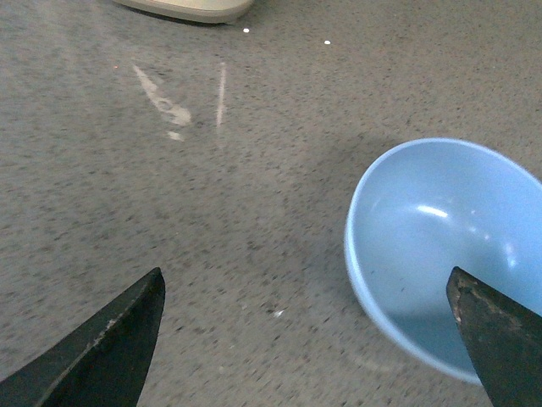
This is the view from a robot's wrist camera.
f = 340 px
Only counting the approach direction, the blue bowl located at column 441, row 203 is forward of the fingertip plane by 0.124 m.
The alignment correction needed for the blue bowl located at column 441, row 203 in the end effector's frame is 0.109 m right and 0.043 m down.
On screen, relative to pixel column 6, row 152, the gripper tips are lower.
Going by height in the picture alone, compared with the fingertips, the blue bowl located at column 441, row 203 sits higher.
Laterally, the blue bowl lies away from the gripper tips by 0.109 m right.
